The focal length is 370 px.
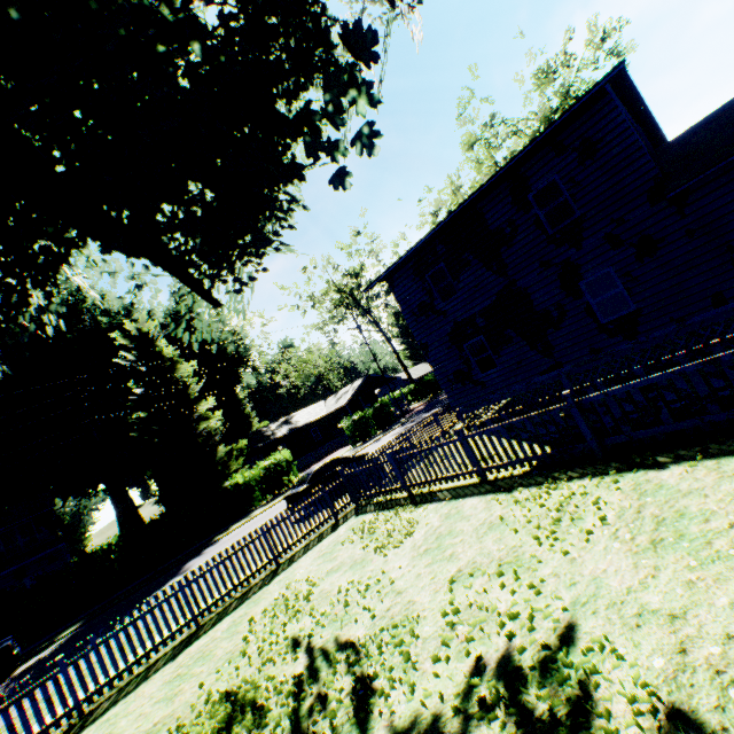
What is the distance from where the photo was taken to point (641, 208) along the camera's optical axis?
10.9 metres

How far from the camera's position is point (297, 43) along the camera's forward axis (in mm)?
7223

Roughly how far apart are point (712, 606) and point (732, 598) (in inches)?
7.4

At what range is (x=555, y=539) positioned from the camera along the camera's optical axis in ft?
18.3

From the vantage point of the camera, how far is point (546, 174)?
12.2 meters

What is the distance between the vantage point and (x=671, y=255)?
10688 millimetres

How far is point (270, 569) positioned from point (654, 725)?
10.4m

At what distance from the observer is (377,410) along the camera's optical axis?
3778 centimetres

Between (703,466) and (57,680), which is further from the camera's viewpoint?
(57,680)

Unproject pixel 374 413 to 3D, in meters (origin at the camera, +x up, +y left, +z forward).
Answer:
(-4.79, -0.77, 37.84)

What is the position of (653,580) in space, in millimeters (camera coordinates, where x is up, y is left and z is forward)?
(-2349, -3143, 4031)

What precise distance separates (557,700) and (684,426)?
17.9ft

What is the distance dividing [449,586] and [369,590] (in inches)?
72.6

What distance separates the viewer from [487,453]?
30.8 ft

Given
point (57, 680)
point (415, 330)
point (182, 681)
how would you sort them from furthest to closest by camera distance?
1. point (415, 330)
2. point (57, 680)
3. point (182, 681)

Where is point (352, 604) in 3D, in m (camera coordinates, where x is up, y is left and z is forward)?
(-4.36, 0.26, 6.72)

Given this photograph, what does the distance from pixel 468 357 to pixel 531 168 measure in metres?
7.33

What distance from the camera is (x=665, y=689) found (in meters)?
2.97

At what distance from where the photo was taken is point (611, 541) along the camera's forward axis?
4.96m

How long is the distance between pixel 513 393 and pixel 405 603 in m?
11.0

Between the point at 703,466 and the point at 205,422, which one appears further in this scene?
the point at 205,422

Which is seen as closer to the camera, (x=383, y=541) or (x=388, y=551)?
(x=388, y=551)

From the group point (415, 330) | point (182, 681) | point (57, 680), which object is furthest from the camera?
point (415, 330)
